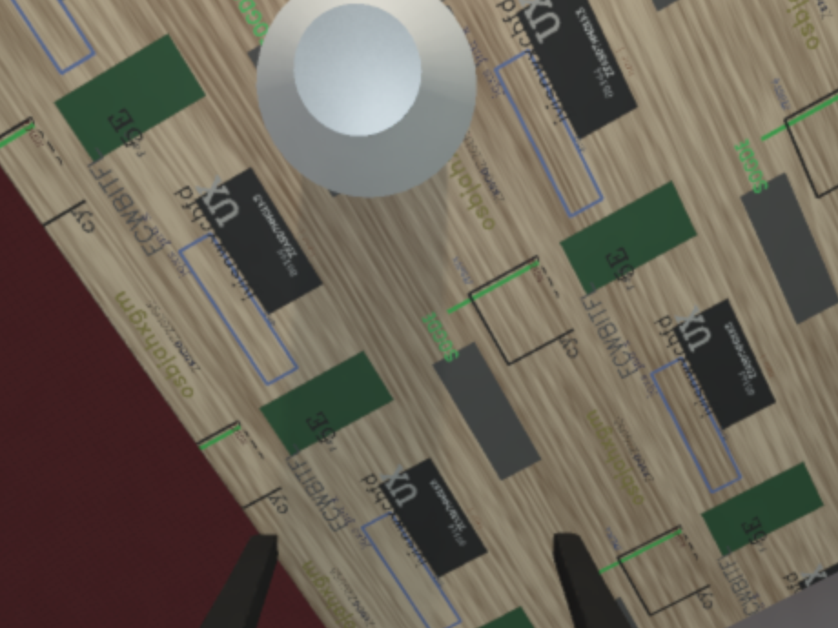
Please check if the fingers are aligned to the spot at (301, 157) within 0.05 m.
No
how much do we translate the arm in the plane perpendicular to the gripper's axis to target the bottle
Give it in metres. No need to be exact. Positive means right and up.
[-0.01, +0.11]
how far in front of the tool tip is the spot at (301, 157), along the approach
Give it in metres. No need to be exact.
0.06
